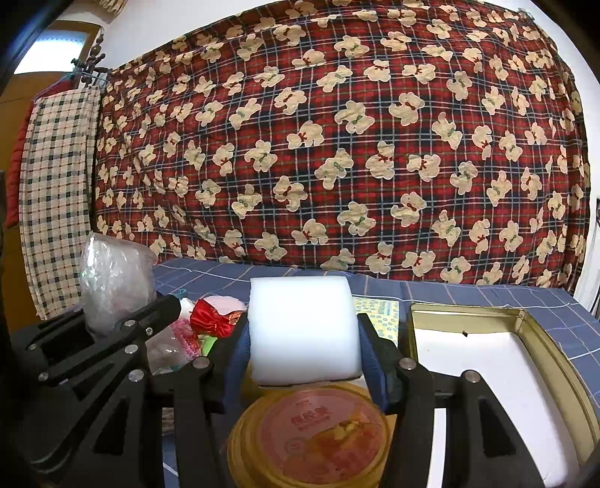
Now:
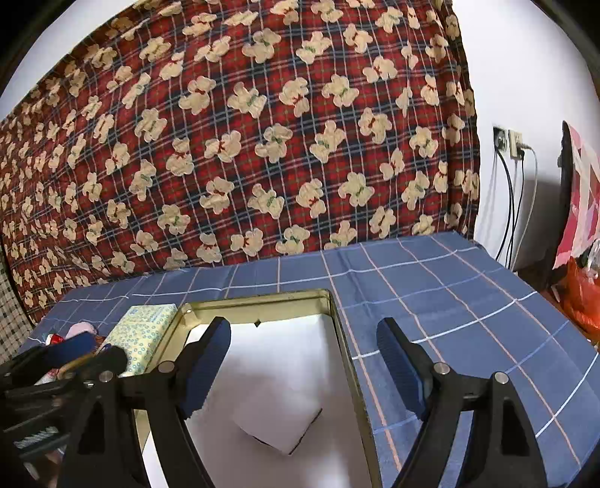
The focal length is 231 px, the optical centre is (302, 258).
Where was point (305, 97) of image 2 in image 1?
[489, 144]
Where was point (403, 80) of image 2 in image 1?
[550, 148]
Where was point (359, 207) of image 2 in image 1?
[509, 252]
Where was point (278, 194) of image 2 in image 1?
[457, 224]
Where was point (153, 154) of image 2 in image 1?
[354, 147]
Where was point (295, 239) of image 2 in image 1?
[458, 269]
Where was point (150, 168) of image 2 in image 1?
[347, 159]
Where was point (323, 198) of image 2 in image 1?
[487, 237]
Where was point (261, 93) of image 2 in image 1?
[457, 128]
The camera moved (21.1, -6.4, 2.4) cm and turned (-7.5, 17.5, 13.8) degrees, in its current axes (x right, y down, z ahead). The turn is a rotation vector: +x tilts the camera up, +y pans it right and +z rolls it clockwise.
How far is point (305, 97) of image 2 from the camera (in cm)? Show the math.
Match in image 1: (489, 144)
Lens distortion: too large to triangulate
Estimated depth ≈ 35.5 cm
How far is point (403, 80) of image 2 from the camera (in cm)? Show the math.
Match in image 1: (550, 148)
Lens distortion: too large to triangulate
Estimated depth ≈ 33.9 cm
